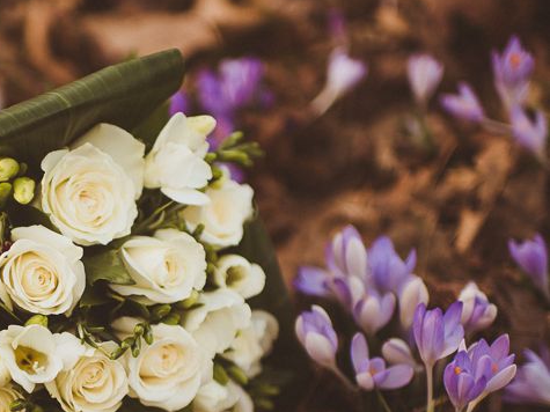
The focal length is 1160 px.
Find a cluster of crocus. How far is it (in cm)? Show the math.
Pixel: (510, 100)
Endpoints: (491, 53), (542, 161)
Span in pixels = √((542 − 491)² + (161 − 53)²) = 119 px
Real span ≈ 8.1 cm
Depth = focal length × real span ÷ span in pixels = 1160 × 8.1 ÷ 119 = 79.0 cm
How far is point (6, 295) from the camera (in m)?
0.589
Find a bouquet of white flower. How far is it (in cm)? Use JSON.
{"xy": [56, 306], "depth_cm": 57.7}
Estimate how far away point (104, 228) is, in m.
0.590
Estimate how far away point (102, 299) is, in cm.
61.9
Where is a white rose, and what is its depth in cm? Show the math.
Pixel: (94, 185)
Endpoints: (72, 240), (117, 126)
Span in pixels = √((117 − 72)² + (240 − 126)²) = 123 px
Real span ≈ 6.2 cm
Depth = focal length × real span ÷ span in pixels = 1160 × 6.2 ÷ 123 = 58.5 cm
